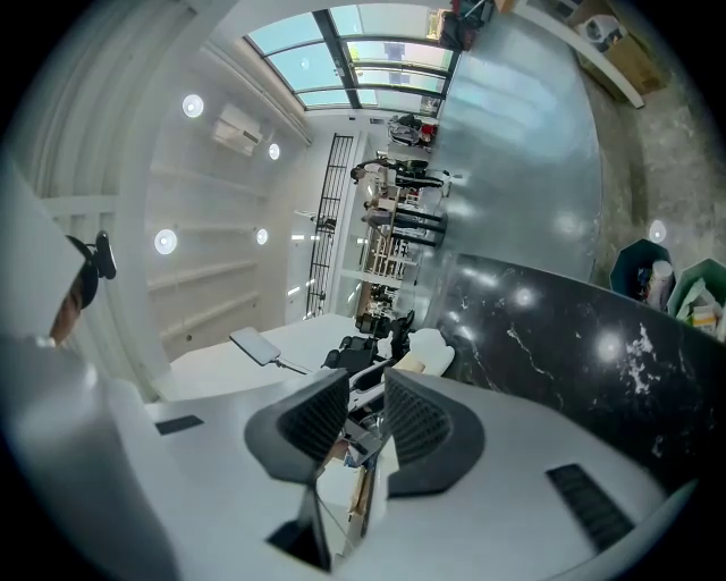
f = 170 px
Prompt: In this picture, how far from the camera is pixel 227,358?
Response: 2.25 metres

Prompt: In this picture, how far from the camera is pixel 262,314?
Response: 6.32 metres

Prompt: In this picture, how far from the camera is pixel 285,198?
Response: 5.62 metres

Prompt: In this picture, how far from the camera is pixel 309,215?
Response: 5.94 metres

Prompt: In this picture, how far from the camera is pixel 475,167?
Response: 1.46 metres

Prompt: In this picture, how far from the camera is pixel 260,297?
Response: 6.19 metres

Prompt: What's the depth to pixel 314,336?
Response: 3.68 metres

